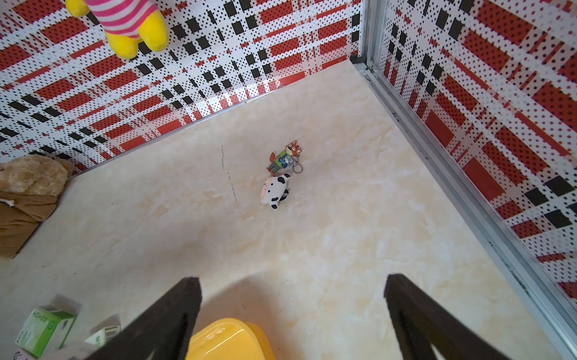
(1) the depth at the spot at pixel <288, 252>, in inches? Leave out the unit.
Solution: 13.6
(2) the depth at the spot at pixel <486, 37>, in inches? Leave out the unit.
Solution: 10.8
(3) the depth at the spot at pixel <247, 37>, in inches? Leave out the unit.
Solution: 17.6
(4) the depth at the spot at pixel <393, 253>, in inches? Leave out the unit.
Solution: 12.3
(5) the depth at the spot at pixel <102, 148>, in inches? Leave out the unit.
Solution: 21.9
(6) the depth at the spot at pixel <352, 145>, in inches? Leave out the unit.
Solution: 16.4
